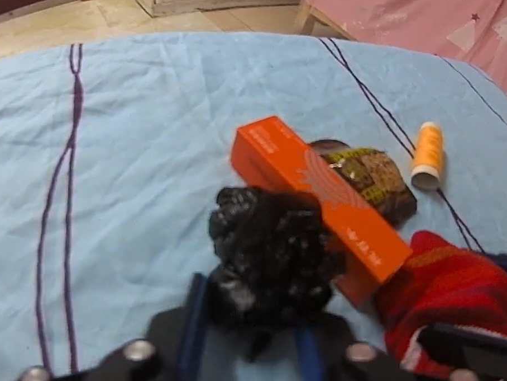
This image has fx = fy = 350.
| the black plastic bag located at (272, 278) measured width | 4.1 cm |
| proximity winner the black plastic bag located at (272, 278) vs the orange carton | the black plastic bag |
